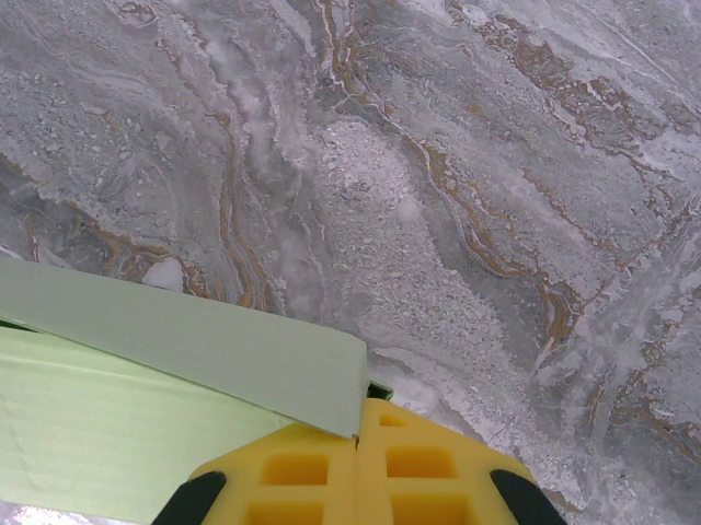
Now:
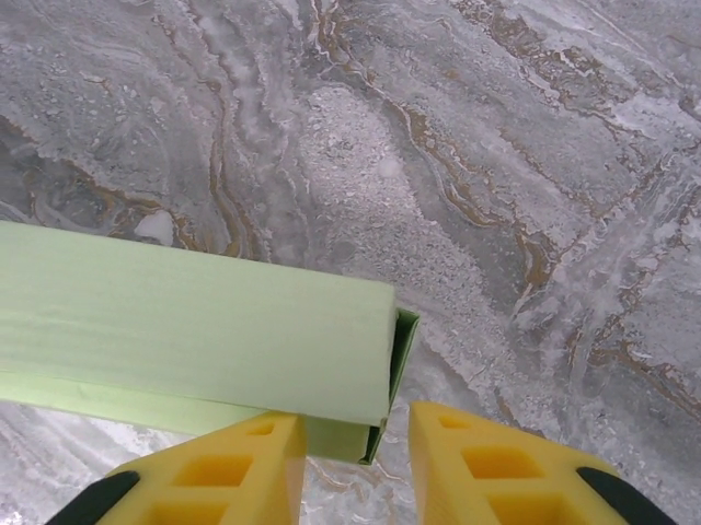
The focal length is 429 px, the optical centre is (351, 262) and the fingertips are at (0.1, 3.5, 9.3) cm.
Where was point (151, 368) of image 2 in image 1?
out of view
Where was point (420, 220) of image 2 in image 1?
[439, 269]
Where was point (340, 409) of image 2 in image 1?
out of view
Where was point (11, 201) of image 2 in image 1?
[12, 247]
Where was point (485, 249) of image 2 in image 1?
[506, 301]
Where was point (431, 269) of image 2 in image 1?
[450, 322]
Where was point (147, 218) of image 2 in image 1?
[155, 266]
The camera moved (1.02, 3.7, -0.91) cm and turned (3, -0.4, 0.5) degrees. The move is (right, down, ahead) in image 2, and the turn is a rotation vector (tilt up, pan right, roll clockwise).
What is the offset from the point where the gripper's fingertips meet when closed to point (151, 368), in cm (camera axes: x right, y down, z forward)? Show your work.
Match in image 1: out of view, so can't triangulate
Estimated depth ≈ 9.2 cm
Right of the camera = (x - centre x) · depth / focal length = (151 - 351) · 9.2 / 429 = -4.3 cm
Down from the camera = (y - centre y) · depth / focal length = (368 - 262) · 9.2 / 429 = 2.3 cm
From the fingertips = (right, down, depth) - fingertips = (-4.3, 2.3, 9.2) - (0.1, 3.5, 9.3) = (-4.4, -1.2, -0.1) cm
Between the fingers? maybe
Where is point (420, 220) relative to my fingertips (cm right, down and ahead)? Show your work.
Match in image 1: (439, 269)
Lens distortion: small
With the camera's turn undone = (439, 269) rotated by (-3, 0.4, -0.5) degrees = (442, 291)
Parallax in y = 291 - 220 = 71 px
Pixels from centre = 291 - 262 = 29 px
Depth = (focal length · move down - pixels from centre · move ahead) / parallax = (429 · 3.7 - 29 · (-0.91)) / 71 = (1587.3 - (-26.39)) / 71 = 1613.69 / 71 = 22.7 cm
Right of the camera = (x - centre x) · depth / focal length = (420 - 351) · 22.7 / 429 = 3.7 cm
Down from the camera = (y - centre y) · depth / focal length = (220 - 262) · 22.7 / 429 = -2.2 cm
From the fingertips = (right, down, depth) - fingertips = (3.7, -2.2, 22.7) - (0.1, 3.5, 9.3) = (3.6, -5.7, 13.4) cm
Between the fingers? no
